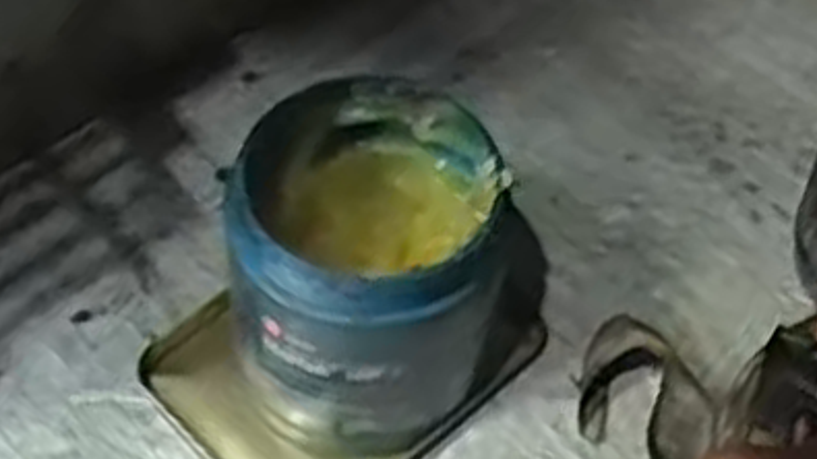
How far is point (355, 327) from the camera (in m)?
0.436
